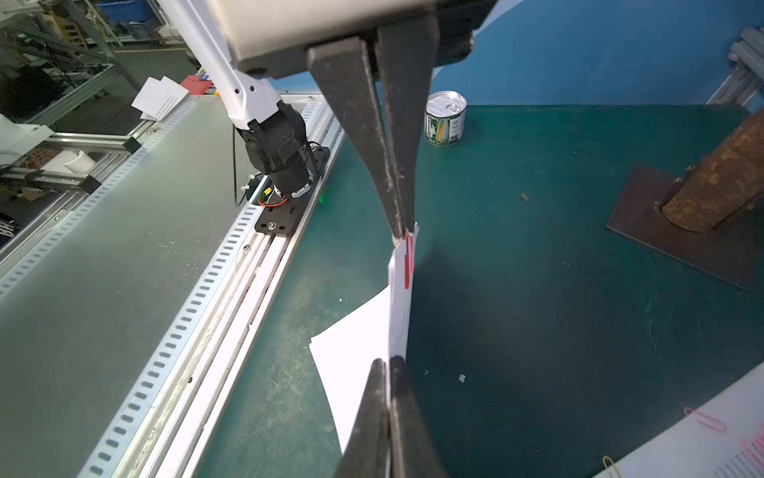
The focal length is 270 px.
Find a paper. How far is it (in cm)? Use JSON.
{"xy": [160, 95], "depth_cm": 76.7}
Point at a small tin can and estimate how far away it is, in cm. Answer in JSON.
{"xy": [447, 103], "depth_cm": 51.1}
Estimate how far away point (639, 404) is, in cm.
27.1
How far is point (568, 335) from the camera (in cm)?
31.5
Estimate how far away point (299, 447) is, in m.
0.29
